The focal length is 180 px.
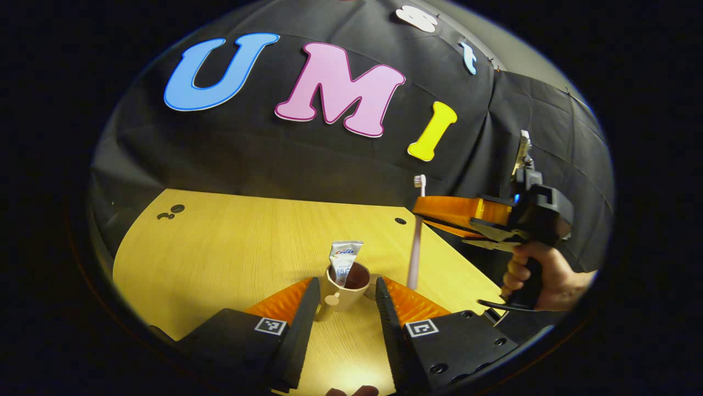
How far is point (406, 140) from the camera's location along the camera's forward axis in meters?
0.599

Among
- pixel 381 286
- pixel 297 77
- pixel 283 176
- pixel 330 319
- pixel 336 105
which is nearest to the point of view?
pixel 381 286

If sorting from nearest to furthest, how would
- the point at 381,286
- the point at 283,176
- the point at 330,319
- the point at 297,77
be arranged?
the point at 381,286 → the point at 330,319 → the point at 297,77 → the point at 283,176

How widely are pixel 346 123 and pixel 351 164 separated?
16.6 cm

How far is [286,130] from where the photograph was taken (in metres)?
0.448

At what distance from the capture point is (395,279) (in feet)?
1.317

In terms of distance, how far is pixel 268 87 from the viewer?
33.6 cm

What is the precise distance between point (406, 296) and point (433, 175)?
77.4 centimetres

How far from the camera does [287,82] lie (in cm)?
34.8

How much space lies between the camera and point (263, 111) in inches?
15.04

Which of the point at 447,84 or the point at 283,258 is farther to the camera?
the point at 447,84

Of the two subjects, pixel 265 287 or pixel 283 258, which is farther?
pixel 283 258

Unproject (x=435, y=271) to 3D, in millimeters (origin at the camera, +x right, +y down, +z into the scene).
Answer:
(252, 236, 450)

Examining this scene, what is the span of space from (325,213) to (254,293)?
399 millimetres

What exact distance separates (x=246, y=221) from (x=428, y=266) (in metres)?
0.564

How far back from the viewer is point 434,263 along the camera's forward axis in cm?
49.0

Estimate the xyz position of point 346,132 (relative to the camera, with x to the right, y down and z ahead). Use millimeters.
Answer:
(-15, -253, 516)

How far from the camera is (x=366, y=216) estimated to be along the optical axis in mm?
671

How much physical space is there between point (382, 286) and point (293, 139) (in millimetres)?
499

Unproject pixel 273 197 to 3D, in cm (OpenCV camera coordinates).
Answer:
(-27.9, -2.3, 58.2)

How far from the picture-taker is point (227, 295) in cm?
22.4

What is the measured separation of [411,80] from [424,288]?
744mm

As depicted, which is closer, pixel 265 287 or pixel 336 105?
pixel 265 287
